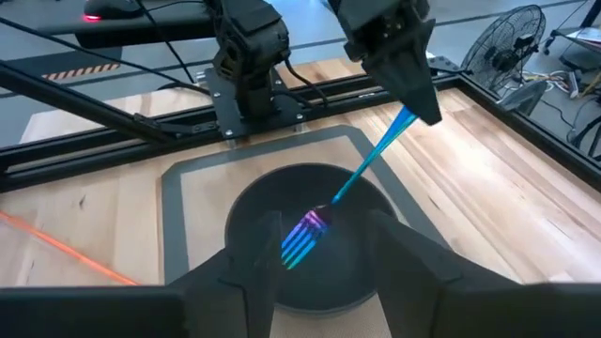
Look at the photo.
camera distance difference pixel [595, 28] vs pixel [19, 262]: 207.6 centimetres
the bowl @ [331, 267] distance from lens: 30.4 centimetres
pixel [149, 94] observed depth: 55.5 centimetres
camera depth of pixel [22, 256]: 33.0 centimetres
